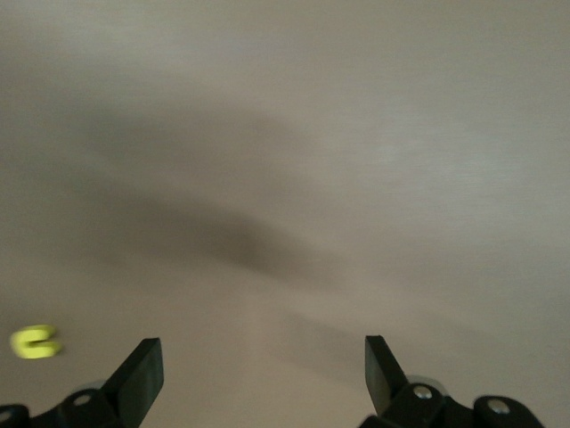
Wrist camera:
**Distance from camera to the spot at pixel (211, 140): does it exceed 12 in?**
no

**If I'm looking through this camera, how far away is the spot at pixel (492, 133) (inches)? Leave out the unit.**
8.6

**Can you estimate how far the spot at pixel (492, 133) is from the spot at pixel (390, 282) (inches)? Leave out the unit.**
4.6

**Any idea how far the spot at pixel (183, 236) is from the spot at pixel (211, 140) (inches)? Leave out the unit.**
2.7

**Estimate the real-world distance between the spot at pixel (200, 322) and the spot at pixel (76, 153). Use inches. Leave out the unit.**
5.7

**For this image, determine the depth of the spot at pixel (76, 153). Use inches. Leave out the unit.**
9.0

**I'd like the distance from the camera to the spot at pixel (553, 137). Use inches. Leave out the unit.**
8.6

